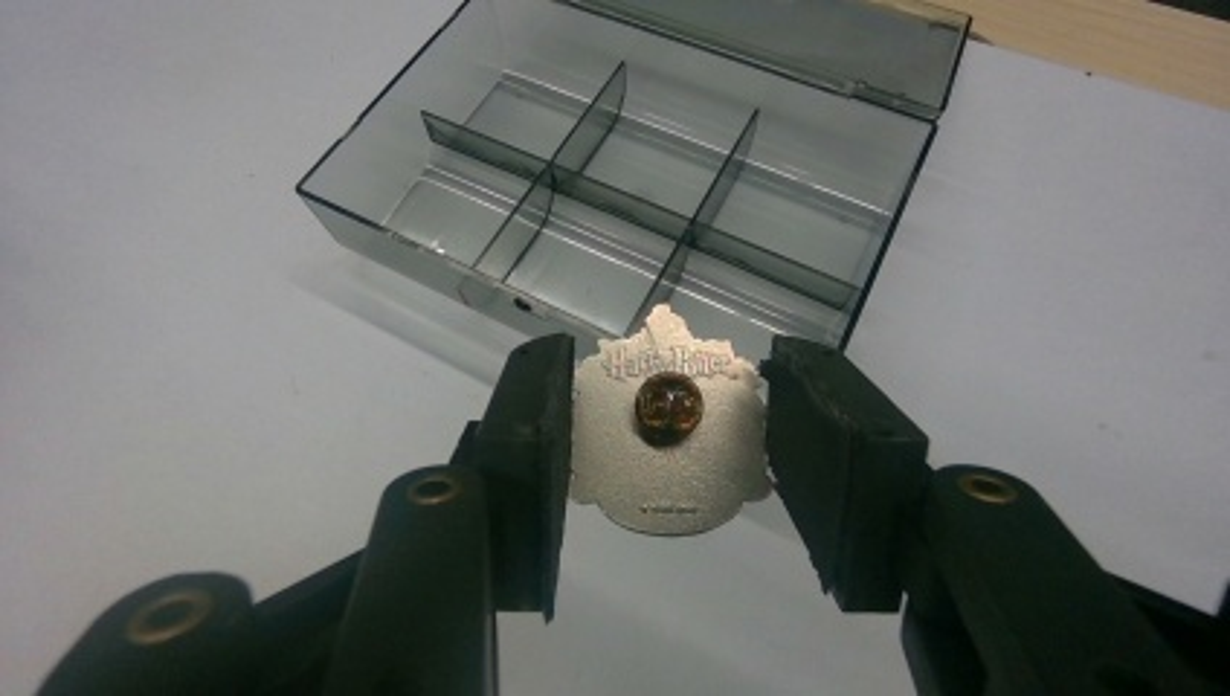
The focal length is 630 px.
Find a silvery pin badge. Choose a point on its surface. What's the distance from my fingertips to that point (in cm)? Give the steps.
Where the fingertips would meet: pixel (663, 395), depth ≈ 11.2 cm
Silvery pin badge: pixel (668, 407), depth ≈ 9.7 cm
Forward = object depth - fingertip depth = 9.7 - 11.2 = -1.5 cm
Right of the fingertips ≈ 0.0 cm
Down from the fingertips ≈ 0.1 cm
Distance = √(forward² + right² + down²) = √((-1.5)² + 0.0² + 0.1²) = 1.5 cm
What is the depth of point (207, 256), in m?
0.252
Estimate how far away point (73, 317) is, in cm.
24.2
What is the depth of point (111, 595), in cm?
19.8
